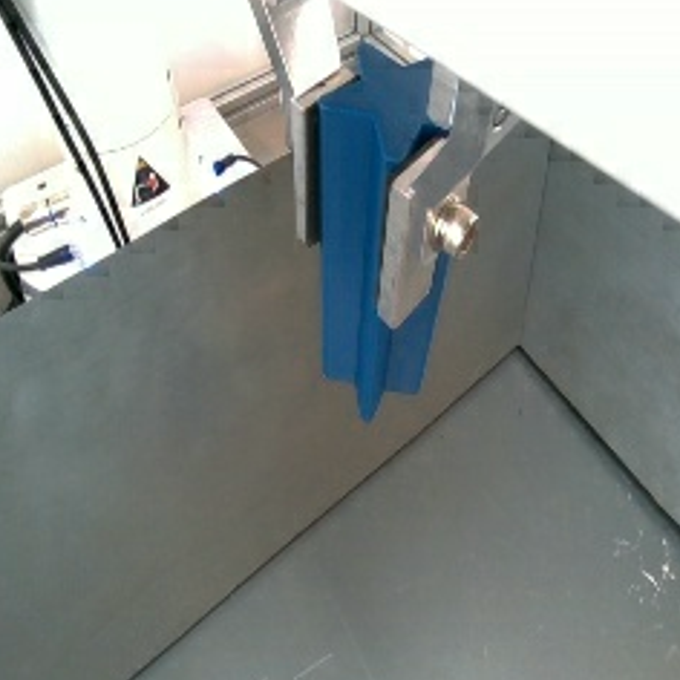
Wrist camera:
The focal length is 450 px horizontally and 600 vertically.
Q: From the camera's point of view, which is nearer: the point at [159, 211] or the point at [151, 283]?
A: point at [151, 283]
Q: Camera-to-point at [563, 494] range in cm?
A: 38.1
Q: What's the 3D distance the point at [61, 669] to the point at [295, 462] in cm?
A: 19.0
Q: Camera distance of the point at [61, 669] in cm?
A: 29.7
Q: Find the depth of the point at [534, 332]. Answer in cm.
A: 44.1
Q: Estimate the true distance between the point at [151, 283] and the point at [646, 404]. Answer in cm.
A: 39.7
